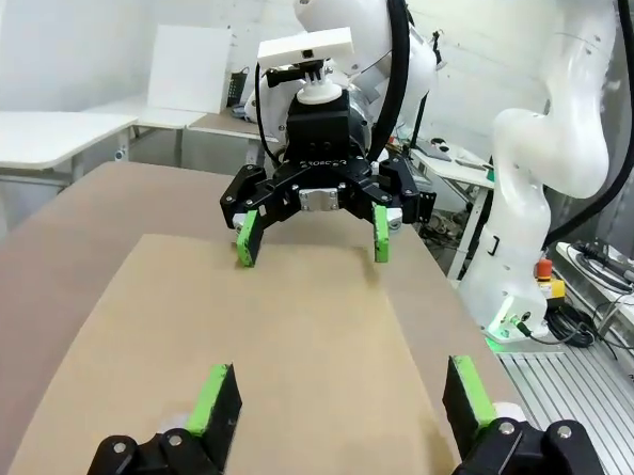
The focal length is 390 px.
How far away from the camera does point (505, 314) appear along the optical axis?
2.007 ft

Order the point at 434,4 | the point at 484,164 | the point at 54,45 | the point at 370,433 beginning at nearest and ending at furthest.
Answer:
the point at 370,433 < the point at 54,45 < the point at 484,164 < the point at 434,4

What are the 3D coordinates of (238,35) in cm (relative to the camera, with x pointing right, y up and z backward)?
(-61.1, 159.2, -273.0)

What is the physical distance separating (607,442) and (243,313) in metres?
0.607

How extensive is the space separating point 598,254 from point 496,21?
2867 millimetres

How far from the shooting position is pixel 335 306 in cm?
24.2

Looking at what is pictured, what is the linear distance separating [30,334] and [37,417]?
182 millimetres

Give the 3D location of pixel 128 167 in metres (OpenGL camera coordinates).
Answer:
(-0.356, 0.136, -0.668)

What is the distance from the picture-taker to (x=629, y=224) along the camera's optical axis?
240.0cm

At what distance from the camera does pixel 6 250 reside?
35.2 cm

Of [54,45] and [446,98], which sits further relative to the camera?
[446,98]

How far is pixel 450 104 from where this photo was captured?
3.079m

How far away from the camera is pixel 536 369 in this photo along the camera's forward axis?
57.6cm

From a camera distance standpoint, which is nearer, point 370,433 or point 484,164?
point 370,433

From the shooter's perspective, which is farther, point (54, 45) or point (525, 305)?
point (54, 45)

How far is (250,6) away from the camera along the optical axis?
263.9cm

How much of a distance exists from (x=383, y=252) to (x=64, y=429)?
0.699 feet

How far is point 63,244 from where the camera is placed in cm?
39.1

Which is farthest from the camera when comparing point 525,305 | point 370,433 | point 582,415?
point 525,305

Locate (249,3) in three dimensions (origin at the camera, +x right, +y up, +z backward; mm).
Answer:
(-523, 1834, -2626)

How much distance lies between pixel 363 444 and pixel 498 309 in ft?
1.798

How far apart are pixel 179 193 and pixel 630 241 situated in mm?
3399

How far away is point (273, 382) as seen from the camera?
181mm
